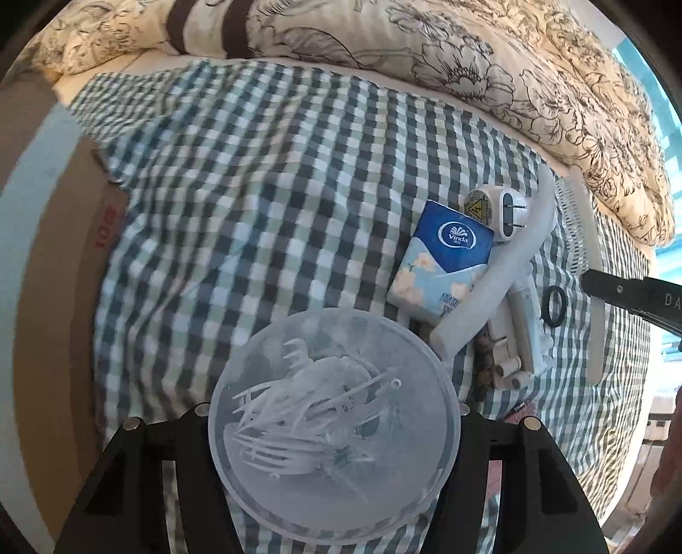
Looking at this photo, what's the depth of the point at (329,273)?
About 14.6 cm.
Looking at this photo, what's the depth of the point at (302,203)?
About 15.1 cm.
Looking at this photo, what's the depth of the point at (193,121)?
About 15.2 cm.
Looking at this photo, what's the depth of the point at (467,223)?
About 15.2 cm.
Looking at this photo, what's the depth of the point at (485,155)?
About 18.9 cm.
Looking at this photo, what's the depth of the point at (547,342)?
About 16.0 cm.
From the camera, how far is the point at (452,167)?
That's 18.0 cm.
